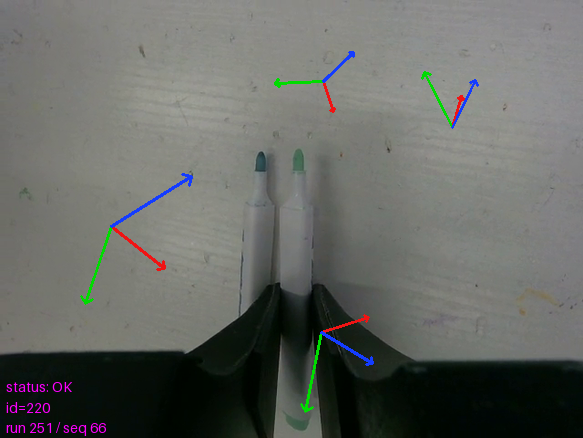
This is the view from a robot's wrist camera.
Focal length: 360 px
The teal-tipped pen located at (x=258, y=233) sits 14.5 cm from the camera.
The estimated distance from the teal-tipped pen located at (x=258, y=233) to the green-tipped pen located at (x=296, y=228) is 1.8 cm.
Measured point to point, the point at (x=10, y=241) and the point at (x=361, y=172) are 17.1 cm apart.
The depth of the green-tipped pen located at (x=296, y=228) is 13.6 cm.
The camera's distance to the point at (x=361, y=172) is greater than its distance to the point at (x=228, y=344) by 5.3 cm.
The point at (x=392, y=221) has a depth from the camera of 14.0 cm.
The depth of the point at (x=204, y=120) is 14.5 cm.
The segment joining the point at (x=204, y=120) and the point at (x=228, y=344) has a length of 9.5 cm.
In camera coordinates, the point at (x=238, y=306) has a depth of 15.8 cm.
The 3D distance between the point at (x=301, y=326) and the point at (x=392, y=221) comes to 5.3 cm.
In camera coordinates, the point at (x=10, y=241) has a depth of 17.3 cm.
